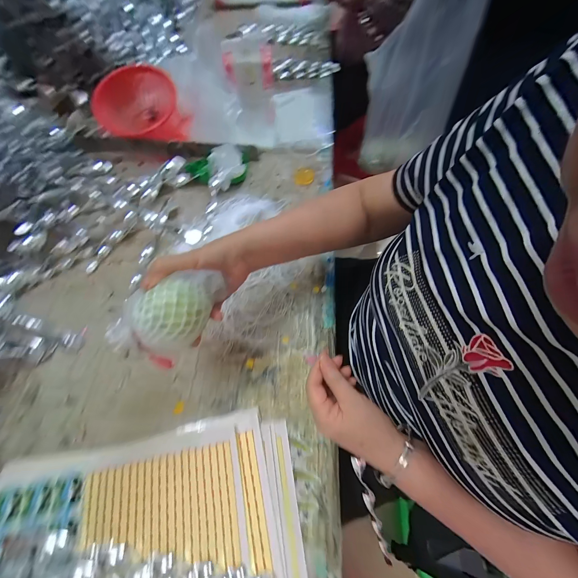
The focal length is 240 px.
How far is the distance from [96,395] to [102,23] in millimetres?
922

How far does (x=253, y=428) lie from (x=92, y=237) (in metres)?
0.50

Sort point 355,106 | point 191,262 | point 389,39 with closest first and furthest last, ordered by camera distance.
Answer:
1. point 191,262
2. point 389,39
3. point 355,106

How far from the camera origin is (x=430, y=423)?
0.727 feet

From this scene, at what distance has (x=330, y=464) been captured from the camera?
0.993ft

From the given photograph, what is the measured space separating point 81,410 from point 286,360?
0.971 feet

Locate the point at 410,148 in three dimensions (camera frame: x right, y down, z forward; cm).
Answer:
(29.9, -34.5, 59.8)

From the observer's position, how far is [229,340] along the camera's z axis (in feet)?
1.24

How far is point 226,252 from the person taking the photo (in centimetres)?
28.1

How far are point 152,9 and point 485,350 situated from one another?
1126 millimetres

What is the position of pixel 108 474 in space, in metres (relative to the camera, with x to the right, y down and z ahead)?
(-0.221, 0.228, 0.300)

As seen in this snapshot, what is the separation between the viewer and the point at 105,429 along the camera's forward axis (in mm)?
330

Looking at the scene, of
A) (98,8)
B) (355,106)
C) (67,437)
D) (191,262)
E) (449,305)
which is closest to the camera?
(449,305)

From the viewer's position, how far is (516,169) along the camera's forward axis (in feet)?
0.59

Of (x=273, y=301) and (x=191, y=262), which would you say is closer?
(x=191, y=262)

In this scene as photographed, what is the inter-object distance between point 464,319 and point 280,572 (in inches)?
12.51

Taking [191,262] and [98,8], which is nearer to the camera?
[191,262]

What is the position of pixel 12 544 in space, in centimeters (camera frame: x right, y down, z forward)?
(-30.6, 28.3, 27.0)

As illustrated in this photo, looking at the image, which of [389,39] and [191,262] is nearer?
[191,262]

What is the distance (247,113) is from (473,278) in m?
0.77

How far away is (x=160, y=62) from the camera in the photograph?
708 millimetres

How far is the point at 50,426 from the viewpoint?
0.33 m

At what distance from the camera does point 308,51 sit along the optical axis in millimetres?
782
